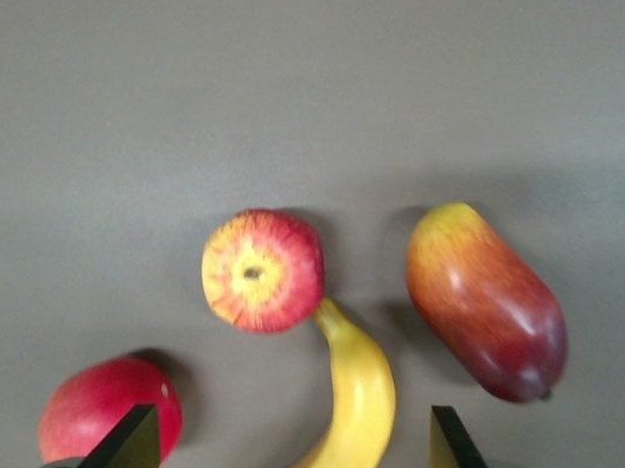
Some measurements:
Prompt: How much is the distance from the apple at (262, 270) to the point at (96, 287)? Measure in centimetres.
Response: Approximately 14.4cm.

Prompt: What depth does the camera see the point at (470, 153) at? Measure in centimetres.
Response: I'd say 28.4cm.

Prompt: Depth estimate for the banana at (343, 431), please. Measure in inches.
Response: 10.6in from the camera.

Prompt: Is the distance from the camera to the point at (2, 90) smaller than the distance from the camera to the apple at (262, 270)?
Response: no

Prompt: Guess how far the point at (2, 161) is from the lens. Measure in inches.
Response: Close to 12.4in.

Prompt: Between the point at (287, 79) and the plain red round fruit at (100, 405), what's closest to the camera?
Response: The closer one is the plain red round fruit at (100, 405).

